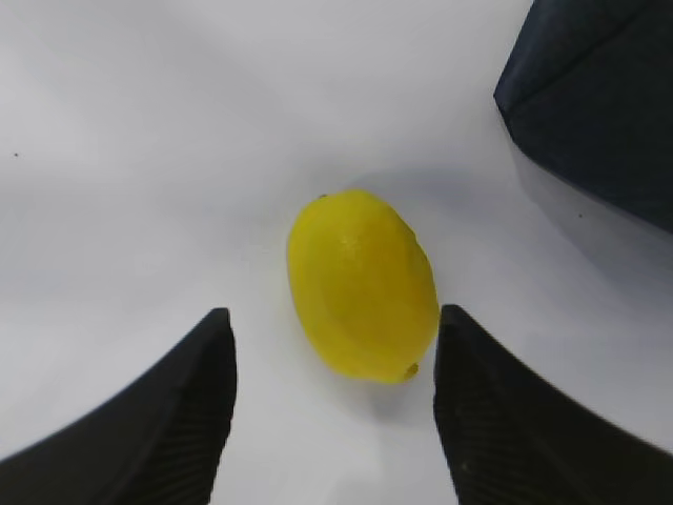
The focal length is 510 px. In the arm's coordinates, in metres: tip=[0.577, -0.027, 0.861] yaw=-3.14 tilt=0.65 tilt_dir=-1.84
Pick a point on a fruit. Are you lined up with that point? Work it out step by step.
Fruit: pixel (363, 285)
Spot straight below the gripper: (283, 339)
Gap right in the image: about 0.019 m
Gap up in the image: about 0.017 m
Image right, in the arm's axes = (cos(yaw), sin(yaw)) = (cos(-3.14), sin(-3.14)) = (-1.000, -0.002)
Image up, in the arm's axes = (-sin(yaw), cos(yaw)) = (0.002, -1.000)
Move = gap right * image right + gap up * image up = 0.019 * (-1.000, -0.002) + 0.017 * (0.002, -1.000) = (-0.019, -0.017) m
Goal = tip + move = (0.577, -0.027) + (-0.019, -0.017) = (0.558, -0.044) m
Length of the move = sqrt((-0.019)^2 + (-0.017)^2) = 0.025 m
Lined up (within 0.02 m)? 0.025 >= 0.02, so no
